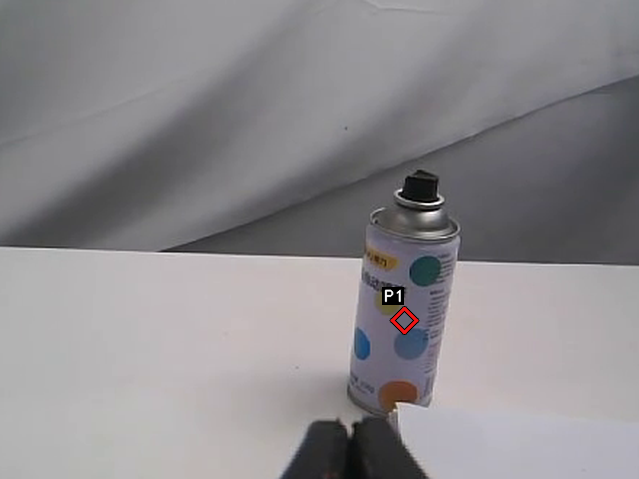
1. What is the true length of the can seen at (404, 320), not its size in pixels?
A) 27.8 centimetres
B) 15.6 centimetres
B
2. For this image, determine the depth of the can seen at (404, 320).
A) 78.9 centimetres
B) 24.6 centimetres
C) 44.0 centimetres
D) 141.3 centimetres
C
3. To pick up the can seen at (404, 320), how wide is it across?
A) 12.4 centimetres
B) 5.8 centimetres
B
